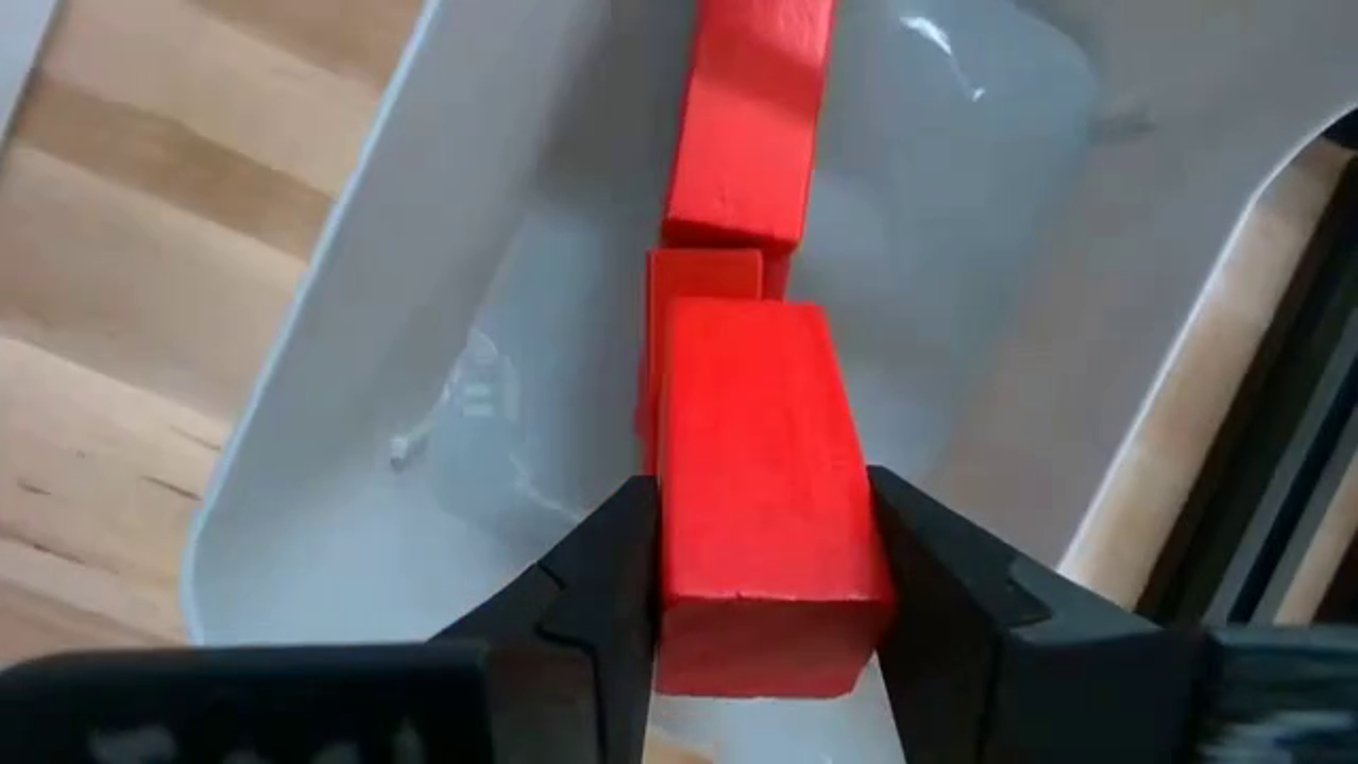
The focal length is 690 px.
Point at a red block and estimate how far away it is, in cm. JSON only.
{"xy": [775, 580], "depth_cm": 8.2}
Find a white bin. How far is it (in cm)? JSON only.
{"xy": [1057, 134], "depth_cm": 17.7}
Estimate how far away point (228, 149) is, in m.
0.160
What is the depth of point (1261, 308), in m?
0.190
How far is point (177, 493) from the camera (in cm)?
16.7
